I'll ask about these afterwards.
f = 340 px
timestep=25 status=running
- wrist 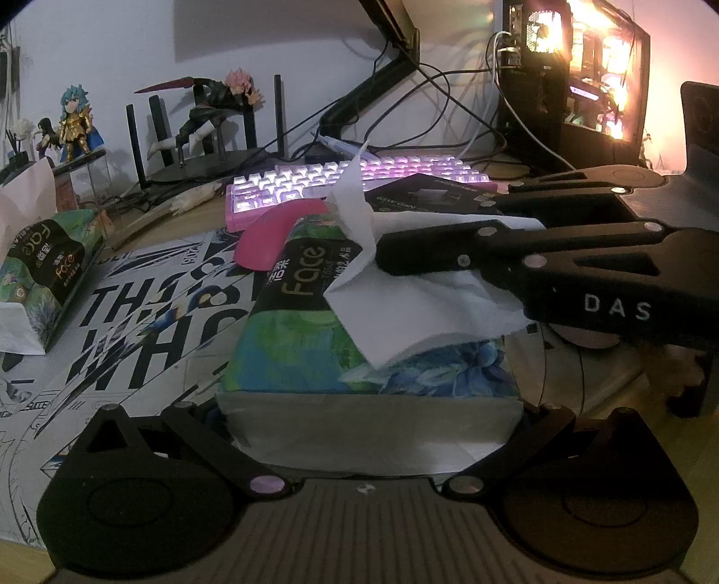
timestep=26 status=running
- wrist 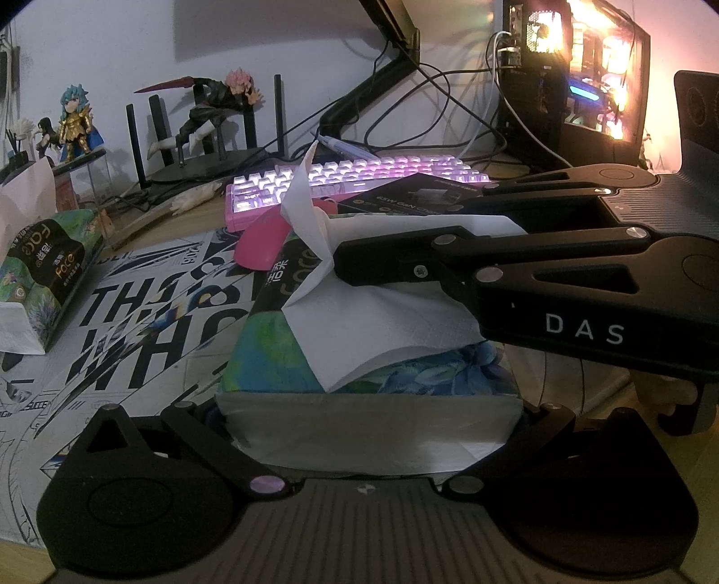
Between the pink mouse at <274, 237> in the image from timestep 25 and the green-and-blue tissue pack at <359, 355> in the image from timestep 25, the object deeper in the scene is the pink mouse.
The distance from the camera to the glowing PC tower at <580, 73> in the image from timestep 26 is 0.454 meters.
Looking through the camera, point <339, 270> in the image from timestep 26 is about 0.117 meters away.
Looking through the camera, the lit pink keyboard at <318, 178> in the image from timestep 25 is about 0.343 meters away.
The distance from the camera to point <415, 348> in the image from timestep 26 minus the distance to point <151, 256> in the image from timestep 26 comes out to -0.168 meters.
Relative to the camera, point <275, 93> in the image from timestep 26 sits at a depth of 0.464 meters.
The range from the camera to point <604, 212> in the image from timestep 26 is 0.093 meters.
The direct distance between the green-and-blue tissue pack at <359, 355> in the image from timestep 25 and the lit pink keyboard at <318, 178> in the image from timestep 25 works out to 0.292 meters.
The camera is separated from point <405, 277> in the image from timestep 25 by 0.122 meters.
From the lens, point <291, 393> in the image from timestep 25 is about 0.092 meters away.
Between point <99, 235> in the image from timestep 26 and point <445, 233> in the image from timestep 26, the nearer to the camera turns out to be point <445, 233> in the image from timestep 26.
